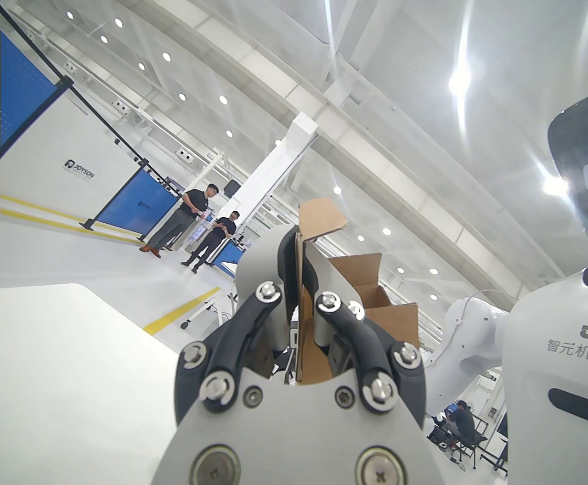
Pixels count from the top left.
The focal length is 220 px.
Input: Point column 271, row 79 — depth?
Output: About 3.25m
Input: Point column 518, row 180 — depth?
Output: About 2.52m
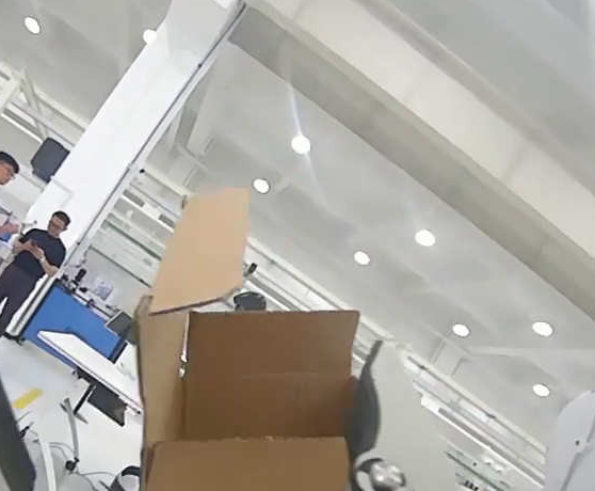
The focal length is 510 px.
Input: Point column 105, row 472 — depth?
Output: About 3.13m
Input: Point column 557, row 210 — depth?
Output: About 3.99m
